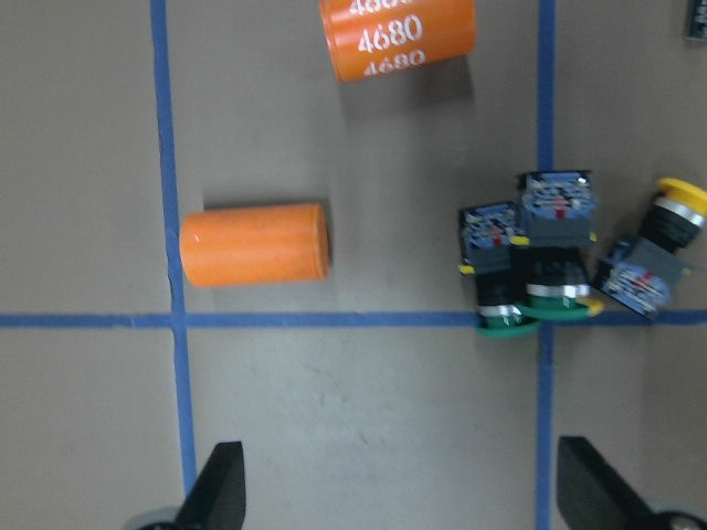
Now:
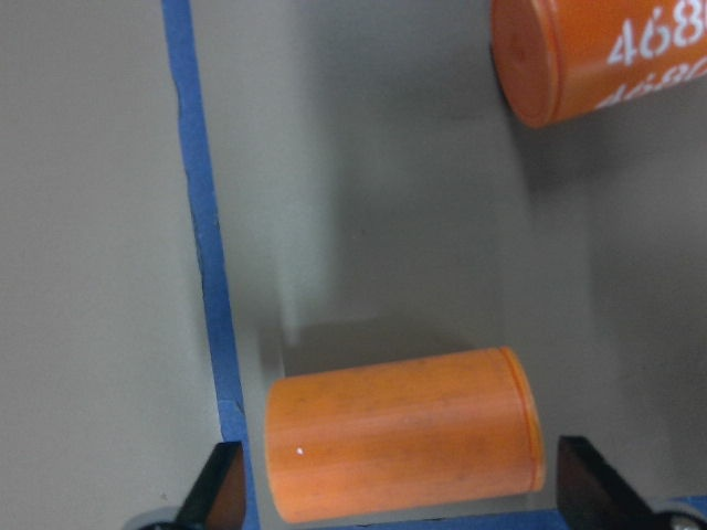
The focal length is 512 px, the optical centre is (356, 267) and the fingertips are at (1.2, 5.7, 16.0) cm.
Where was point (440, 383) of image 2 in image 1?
[275, 216]
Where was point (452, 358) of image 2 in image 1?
[285, 205]
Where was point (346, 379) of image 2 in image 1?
[229, 212]
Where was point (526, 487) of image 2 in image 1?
[310, 267]
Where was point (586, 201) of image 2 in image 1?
[377, 129]
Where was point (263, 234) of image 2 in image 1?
[197, 134]
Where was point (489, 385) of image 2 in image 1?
[297, 218]
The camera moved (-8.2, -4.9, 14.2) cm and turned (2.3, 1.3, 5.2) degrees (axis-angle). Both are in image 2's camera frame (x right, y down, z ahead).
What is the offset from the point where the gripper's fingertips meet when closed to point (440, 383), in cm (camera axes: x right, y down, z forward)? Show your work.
In image 1: (275, 216)
Lens distortion: small
Without the rotation = (275, 216) rotated by (-2.3, -1.3, -5.2) degrees = (260, 245)
Parallax in x = 260 - 440 = -180 px
Pixels from centre = 260 - 356 = -96 px
Depth = (focal length * move right - pixels from centre * move ahead) / parallax = (512 * (-8.2) - (-96) * 14.2) / (-180) = (-4198.4 - (-1363.2)) / (-180) = -2835.2 / (-180) = 15.8 cm
Right of the camera = (x - centre x) * depth / focal length = (440 - 356) * 15.8 / 512 = 2.6 cm
Down from the camera = (y - centre y) * depth / focal length = (383 - 267) * 15.8 / 512 = 3.6 cm
Offset = (right, down, depth) - fingertips = (2.6, 3.6, 15.8) - (1.2, 5.7, 16.0) = (1.4, -2.1, -0.2) cm
Between the fingers? no
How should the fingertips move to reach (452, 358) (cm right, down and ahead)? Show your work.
In image 1: (285, 205)
Lens distortion: small
Without the rotation = (285, 205) rotated by (-2.3, -1.3, -5.2) degrees = (269, 233)
Parallax in x = 269 - 452 = -183 px
Pixels from centre = 269 - 356 = -87 px
Depth = (focal length * move right - pixels from centre * move ahead) / parallax = (512 * (-8.2) - (-87) * 14.2) / (-183) = (-4198.4 - (-1235.4)) / (-183) = -2963 / (-183) = 16.2 cm
Right of the camera = (x - centre x) * depth / focal length = (452 - 356) * 16.2 / 512 = 3.0 cm
Down from the camera = (y - centre y) * depth / focal length = (358 - 267) * 16.2 / 512 = 2.9 cm
Offset = (right, down, depth) - fingertips = (3.0, 2.9, 16.2) - (1.2, 5.7, 16.0) = (1.8, -2.8, 0.2) cm
Between the fingers? no
